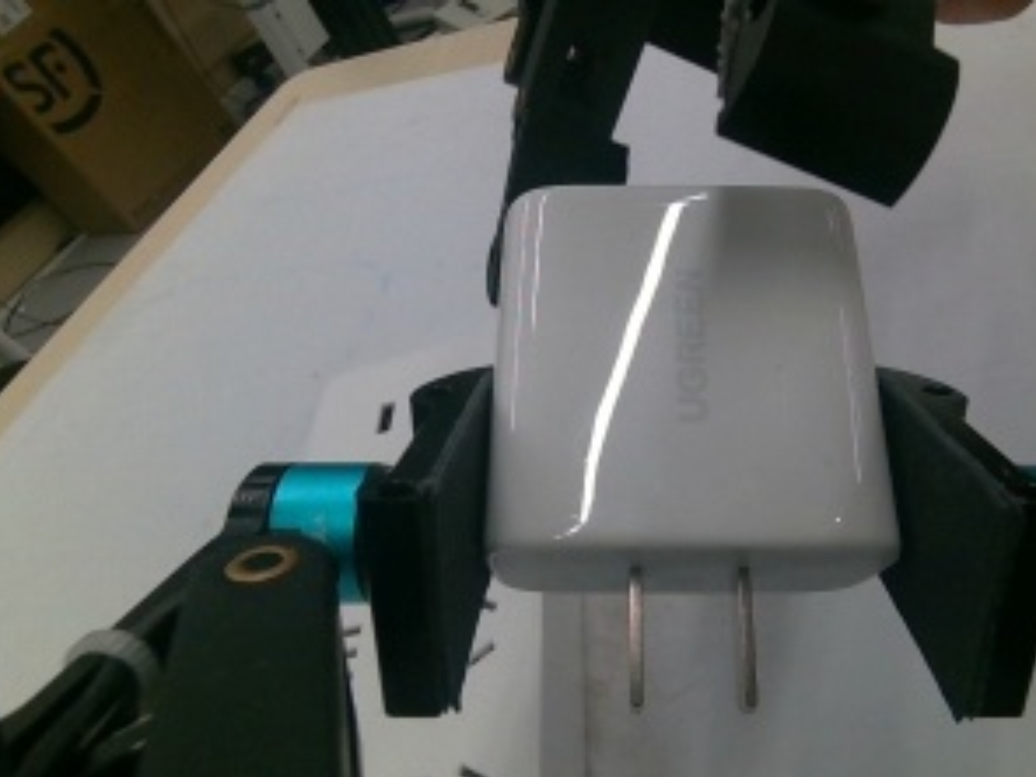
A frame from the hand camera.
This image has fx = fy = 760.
### For my lab report, what is the width of the white UGREEN charger, in metres? Roughly is fine. Return JSON.
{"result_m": 0.04}

### At what distance from the camera does the white UGREEN charger appear, in metres? Roughly is fine. Return JSON.
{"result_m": 0.08}

